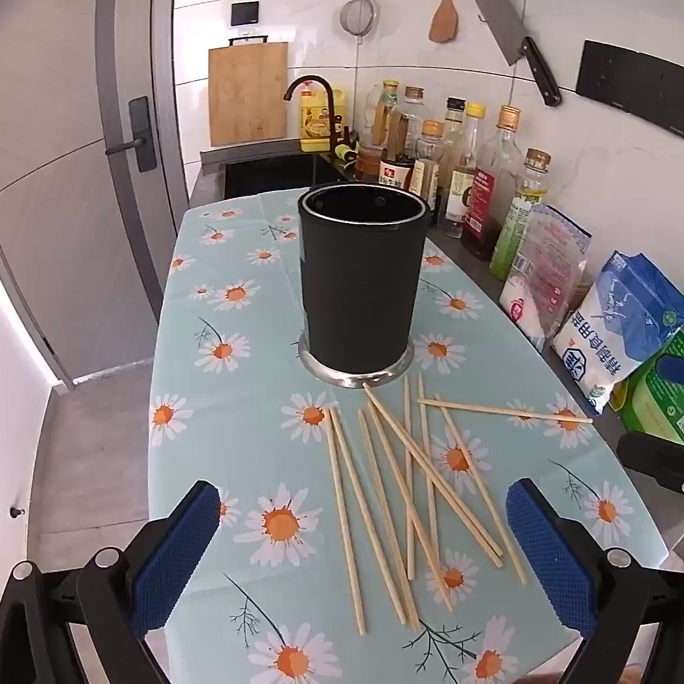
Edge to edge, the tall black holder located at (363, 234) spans 9.8 centimeters.
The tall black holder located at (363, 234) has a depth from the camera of 23.2 centimeters.
